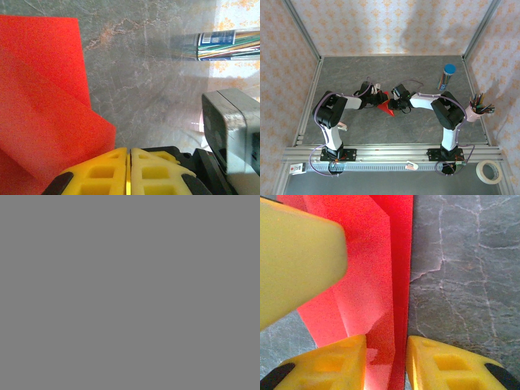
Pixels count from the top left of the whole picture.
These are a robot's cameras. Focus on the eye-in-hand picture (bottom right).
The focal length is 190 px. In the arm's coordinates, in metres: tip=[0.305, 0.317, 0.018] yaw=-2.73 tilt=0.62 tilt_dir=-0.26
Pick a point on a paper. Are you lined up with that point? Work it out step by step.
Paper: pixel (372, 253)
Where the gripper would land if it went straight down: (389, 343)
Error right in the image ~ -0.005 m
Error up in the image ~ 0.044 m
Image right, in the arm's axes = (cos(yaw), sin(yaw)) = (cos(-2.73), sin(-2.73)) = (-0.916, -0.400)
Image up, in the arm's axes = (-sin(yaw), cos(yaw)) = (0.400, -0.916)
Move = error right * image right + error up * image up = -0.005 * (-0.916, -0.400) + 0.044 * (0.400, -0.916) = (0.022, -0.038) m
Target = tip + move = (0.305, 0.317) + (0.022, -0.038) = (0.327, 0.279) m
Distance to move = sqrt(0.022**2 + (-0.038)**2) = 0.044 m
Lined up (within 0.02 m)? 0.044 >= 0.02, so no
